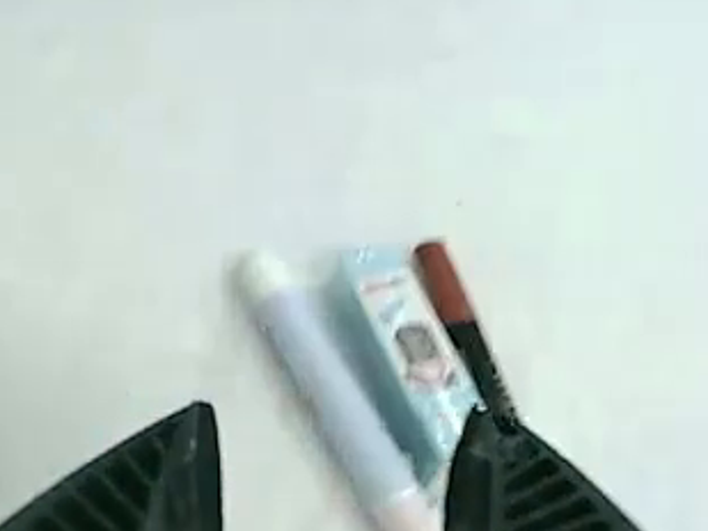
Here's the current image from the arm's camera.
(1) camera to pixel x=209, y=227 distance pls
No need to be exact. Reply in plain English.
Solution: Looks like 11 inches.
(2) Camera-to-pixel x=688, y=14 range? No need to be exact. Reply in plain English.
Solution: Its depth is about 14 inches.
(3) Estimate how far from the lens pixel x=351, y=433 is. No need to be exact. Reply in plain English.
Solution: About 10 inches.
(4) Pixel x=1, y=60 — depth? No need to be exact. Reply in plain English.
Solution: About 12 inches from the camera.
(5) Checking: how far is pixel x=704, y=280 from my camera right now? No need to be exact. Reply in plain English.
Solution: About 12 inches.
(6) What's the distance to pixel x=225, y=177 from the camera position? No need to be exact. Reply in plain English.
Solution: It's 11 inches away.
